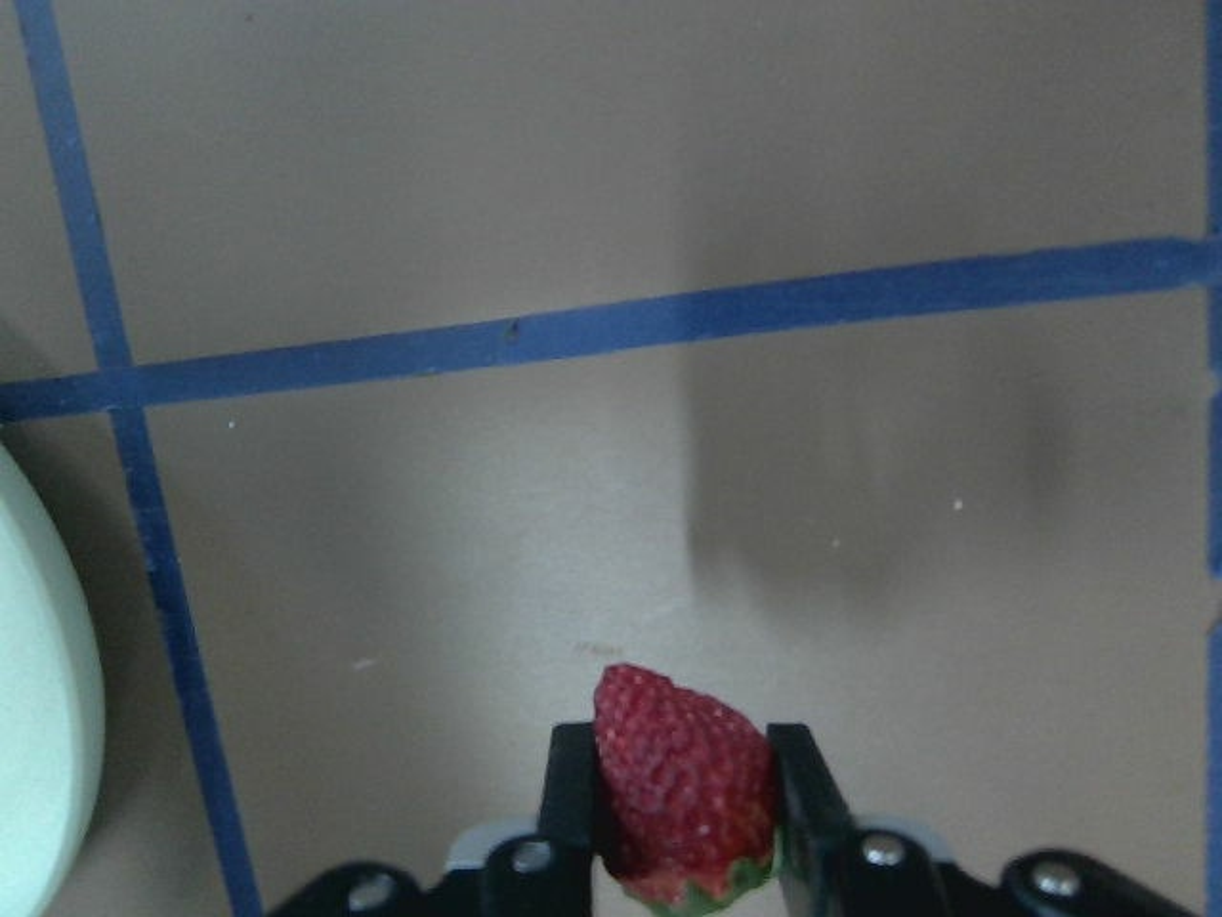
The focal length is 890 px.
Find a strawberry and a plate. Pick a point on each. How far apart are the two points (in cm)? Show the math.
Strawberry: pixel (684, 763), depth ≈ 13.6 cm
Plate: pixel (48, 650), depth ≈ 21.7 cm
Offset across the image ≈ 15.0 cm
Depth offset = 21.7 - 13.6 = 8.1 cm
Straight-line distance = √(offset across the image² + depth offset²) = √(15.0² + 8.1²) = 17.0 cm
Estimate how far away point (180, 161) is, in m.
0.196
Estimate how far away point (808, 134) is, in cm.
16.9
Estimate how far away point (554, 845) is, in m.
0.116
